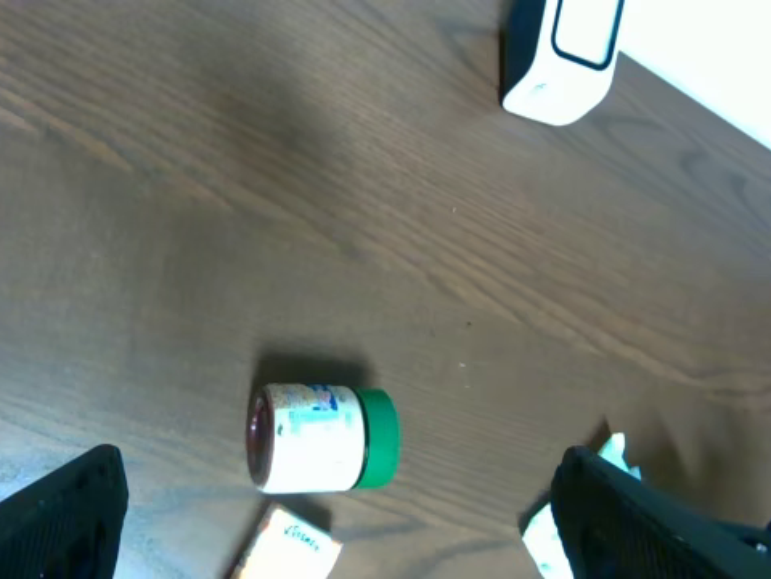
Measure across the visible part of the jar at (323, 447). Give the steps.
Real size ≈ 6.4 cm
Edge pixels: (323, 385), (323, 491)
Size in the image = 491 - 385 = 106 px
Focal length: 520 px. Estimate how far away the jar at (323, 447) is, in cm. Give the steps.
Depth = focal length · real size / size in the image = 520 · 6.4 / 106 = 31.4 cm
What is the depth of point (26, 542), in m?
0.07
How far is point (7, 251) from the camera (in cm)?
31.8
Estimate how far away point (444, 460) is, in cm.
41.6
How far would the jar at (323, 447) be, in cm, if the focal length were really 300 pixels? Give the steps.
Depth = focal length · real size / size in the image = 300 · 6.4 / 106 = 18.1 cm
